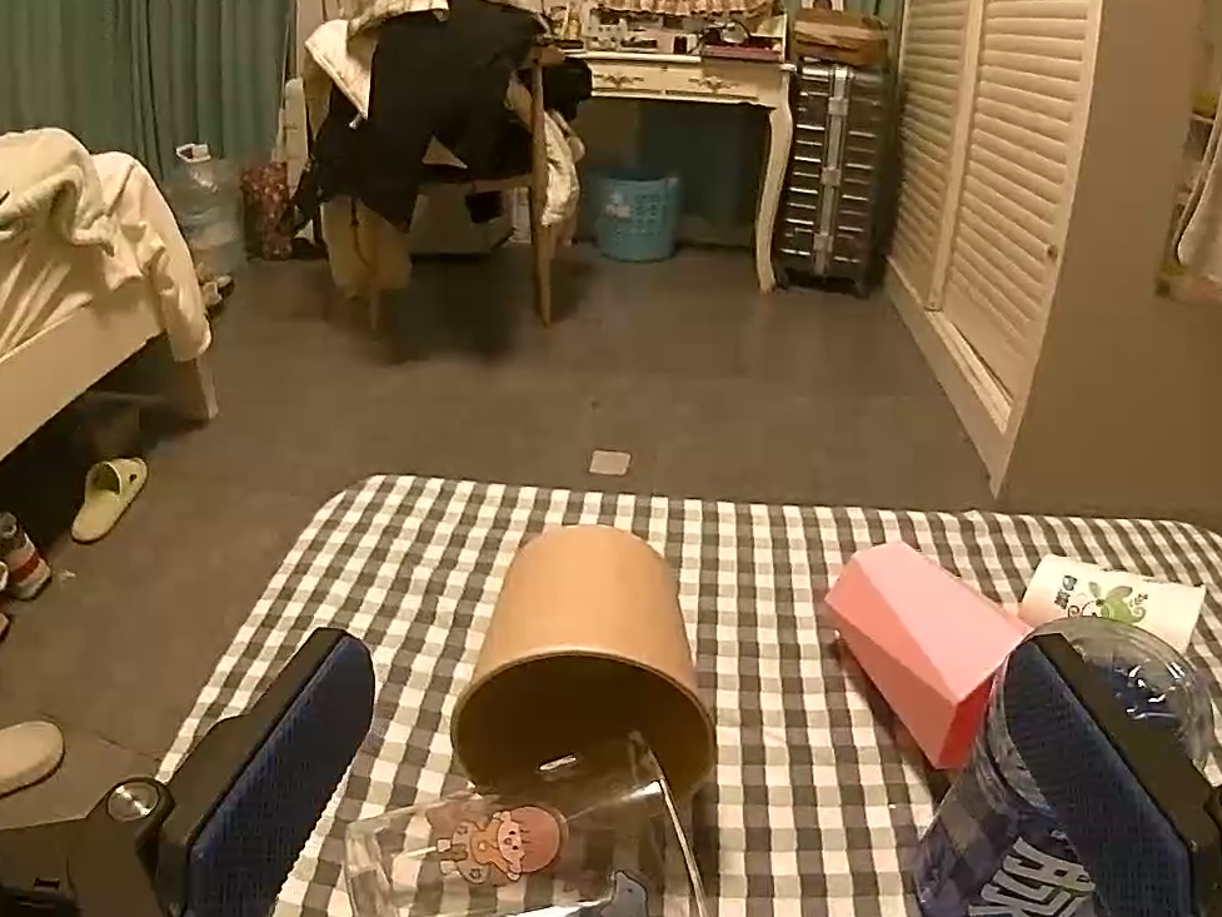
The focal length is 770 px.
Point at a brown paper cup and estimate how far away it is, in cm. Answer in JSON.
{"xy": [587, 654], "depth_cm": 21.7}
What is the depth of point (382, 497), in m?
0.414
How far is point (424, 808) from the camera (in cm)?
19.2
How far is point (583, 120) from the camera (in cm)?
253.8
